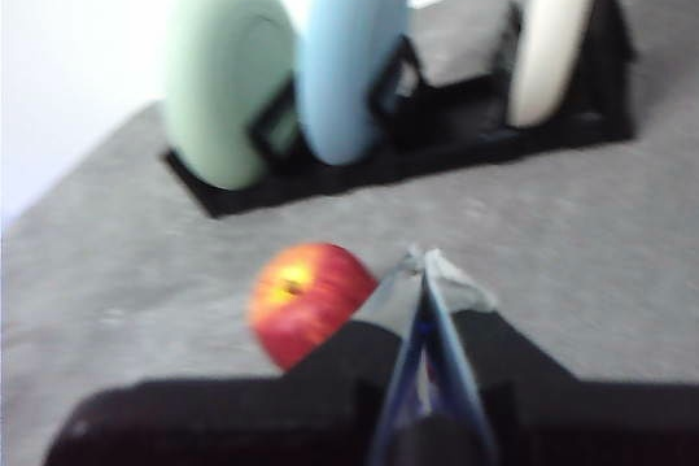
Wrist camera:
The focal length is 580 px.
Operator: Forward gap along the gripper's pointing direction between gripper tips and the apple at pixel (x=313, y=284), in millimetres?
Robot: About 145 mm.
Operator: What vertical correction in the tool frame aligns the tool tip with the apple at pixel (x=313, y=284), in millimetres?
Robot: Shift 103 mm down to line up.
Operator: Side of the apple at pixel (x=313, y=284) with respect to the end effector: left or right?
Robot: Going by the photo, left.
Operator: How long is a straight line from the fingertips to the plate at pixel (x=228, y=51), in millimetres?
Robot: Approximately 389 mm.
